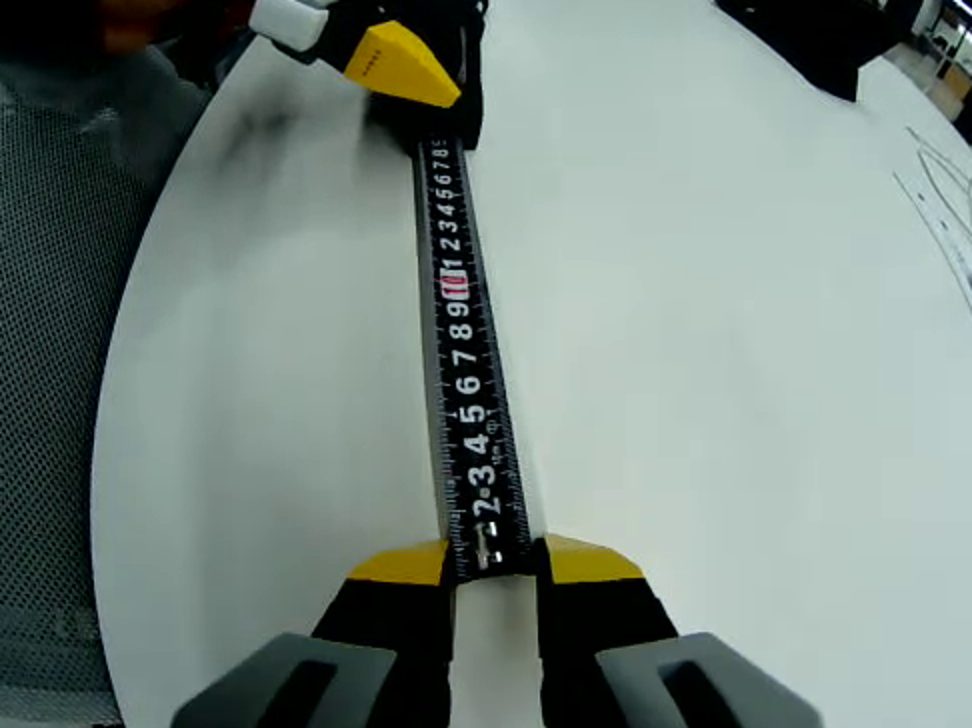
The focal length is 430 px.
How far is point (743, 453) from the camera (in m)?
0.135
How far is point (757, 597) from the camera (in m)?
0.111
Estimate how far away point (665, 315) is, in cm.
16.1
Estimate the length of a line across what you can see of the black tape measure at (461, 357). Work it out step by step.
Real size ≈ 2.3 cm
Opposite edges: (427, 363), (496, 352)
Apparent size = sqrt((496 - 427)^2 + (363 - 352)^2) = 70 px
